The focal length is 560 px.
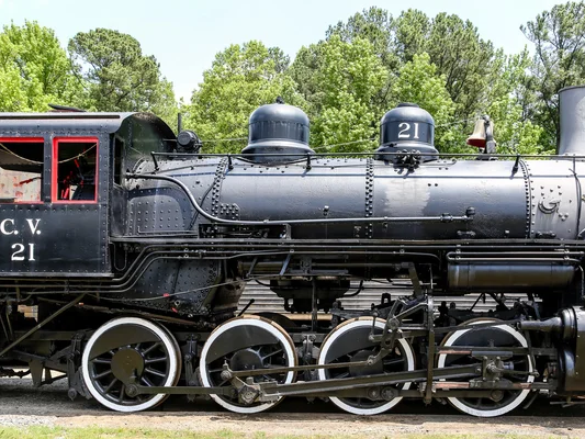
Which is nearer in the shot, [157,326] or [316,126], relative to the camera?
[157,326]

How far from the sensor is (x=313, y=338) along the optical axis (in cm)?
678

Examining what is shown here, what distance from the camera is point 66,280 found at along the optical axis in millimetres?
6725

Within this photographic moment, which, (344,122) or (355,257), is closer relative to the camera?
(355,257)

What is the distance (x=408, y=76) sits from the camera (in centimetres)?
2097

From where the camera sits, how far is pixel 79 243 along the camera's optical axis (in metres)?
6.58

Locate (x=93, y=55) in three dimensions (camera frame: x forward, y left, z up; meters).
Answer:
(32.63, 11.43, 9.45)

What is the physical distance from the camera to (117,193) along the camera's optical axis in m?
6.84

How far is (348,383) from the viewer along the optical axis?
6419 mm

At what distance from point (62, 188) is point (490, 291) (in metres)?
5.44

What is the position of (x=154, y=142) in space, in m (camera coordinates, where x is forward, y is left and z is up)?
(8.00, 1.95, 1.09)

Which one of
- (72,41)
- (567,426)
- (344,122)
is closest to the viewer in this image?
(567,426)

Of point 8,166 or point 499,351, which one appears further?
point 8,166

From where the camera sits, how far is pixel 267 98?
22934 millimetres

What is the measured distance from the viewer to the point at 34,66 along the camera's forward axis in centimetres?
2252

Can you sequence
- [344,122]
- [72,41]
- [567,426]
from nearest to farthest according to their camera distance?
[567,426], [344,122], [72,41]

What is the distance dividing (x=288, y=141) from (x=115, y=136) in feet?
7.25

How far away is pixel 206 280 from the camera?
22.3 ft

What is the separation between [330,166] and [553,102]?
2610cm

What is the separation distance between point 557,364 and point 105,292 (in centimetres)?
533

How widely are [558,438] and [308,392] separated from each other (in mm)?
2613

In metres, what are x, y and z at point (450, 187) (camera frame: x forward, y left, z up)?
(6.78, -1.90, 0.39)

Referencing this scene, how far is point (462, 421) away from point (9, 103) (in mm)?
18866
